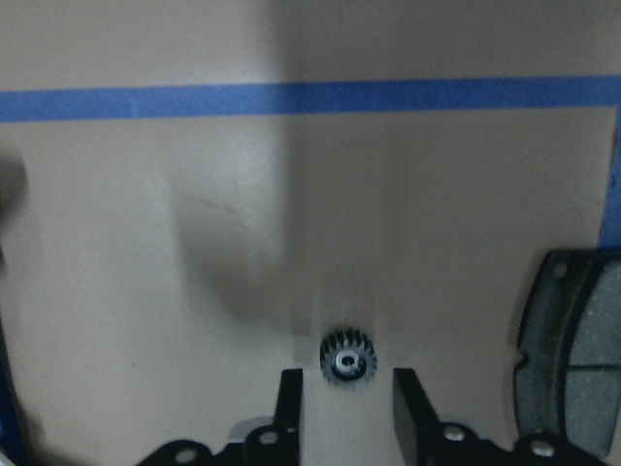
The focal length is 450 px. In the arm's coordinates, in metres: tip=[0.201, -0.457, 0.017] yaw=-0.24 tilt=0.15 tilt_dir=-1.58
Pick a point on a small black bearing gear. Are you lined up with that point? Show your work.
Small black bearing gear: at (347, 358)
Where the gripper would land: (342, 362)
Gap right in the picture ≈ 0.003 m
Gap up in the picture ≈ 0.001 m
Picture right, in the arm's axes = (cos(yaw), sin(yaw)) = (cos(-0.24), sin(-0.24)) = (0.971, -0.238)
Picture up, in the arm's axes = (-sin(yaw), cos(yaw)) = (0.238, 0.971)
Move = gap right × picture right + gap up × picture up = 0.003 × (0.971, -0.238) + 0.001 × (0.238, 0.971) = (0.003, 0.000) m
Goal = tip + move = (0.201, -0.457) + (0.003, 0.000) = (0.204, -0.457) m
Length of the move = √(0.003² + 0.000²) = 0.003 m
Lined up (within 0.02 m)? 0.003 < 0.02, so yes
